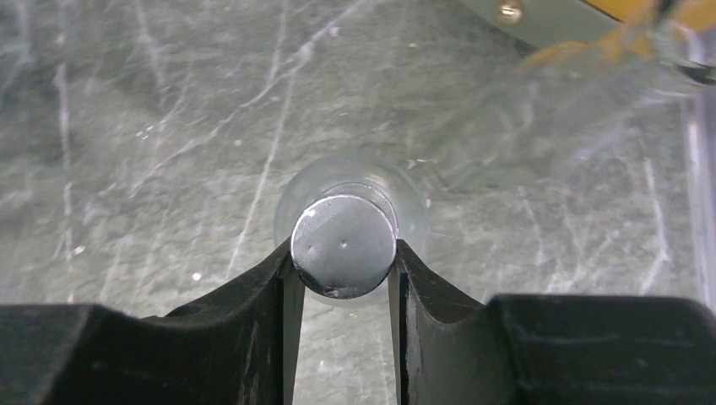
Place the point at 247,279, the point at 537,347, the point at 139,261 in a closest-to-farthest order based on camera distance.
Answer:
the point at 537,347 < the point at 247,279 < the point at 139,261

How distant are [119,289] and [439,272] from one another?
0.30 metres

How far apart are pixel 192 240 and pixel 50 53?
22.5 centimetres

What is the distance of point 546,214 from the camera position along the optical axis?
35.2 cm

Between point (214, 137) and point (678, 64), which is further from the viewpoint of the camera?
point (214, 137)

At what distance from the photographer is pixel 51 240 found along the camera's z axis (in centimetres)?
33.8

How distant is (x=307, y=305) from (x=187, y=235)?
0.13 m

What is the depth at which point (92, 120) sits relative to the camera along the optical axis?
343 mm

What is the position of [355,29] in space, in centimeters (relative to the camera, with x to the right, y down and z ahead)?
(-0.9, -16.5, 35.3)

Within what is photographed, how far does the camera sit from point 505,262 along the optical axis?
0.35 m

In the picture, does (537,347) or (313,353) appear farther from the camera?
(313,353)

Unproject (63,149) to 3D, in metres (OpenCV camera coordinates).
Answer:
(-0.283, -0.048, 0.341)

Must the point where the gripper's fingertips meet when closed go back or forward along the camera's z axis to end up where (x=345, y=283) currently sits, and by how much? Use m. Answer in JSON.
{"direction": "back", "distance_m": 0.033}

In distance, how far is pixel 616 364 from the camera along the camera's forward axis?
0.099ft

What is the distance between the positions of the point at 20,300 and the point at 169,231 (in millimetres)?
149

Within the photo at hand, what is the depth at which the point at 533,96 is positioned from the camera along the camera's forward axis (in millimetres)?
159

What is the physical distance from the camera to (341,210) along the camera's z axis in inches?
4.58

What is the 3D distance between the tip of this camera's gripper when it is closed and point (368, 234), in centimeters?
3.5

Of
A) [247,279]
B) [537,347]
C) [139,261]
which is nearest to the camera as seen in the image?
[537,347]

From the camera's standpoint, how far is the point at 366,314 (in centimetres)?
34.3

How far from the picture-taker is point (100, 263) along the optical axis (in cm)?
33.8

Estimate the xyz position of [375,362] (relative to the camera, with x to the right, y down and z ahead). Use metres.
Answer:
(0.010, 0.151, 0.342)

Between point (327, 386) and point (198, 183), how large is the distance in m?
0.22

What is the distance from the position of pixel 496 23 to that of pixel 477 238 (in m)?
0.20

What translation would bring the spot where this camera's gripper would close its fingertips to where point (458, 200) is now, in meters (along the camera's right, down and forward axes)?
(0.095, -0.019, 0.201)

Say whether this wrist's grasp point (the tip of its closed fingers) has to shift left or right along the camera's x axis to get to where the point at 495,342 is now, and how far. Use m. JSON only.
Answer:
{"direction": "right", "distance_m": 0.019}

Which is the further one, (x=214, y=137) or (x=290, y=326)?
(x=214, y=137)
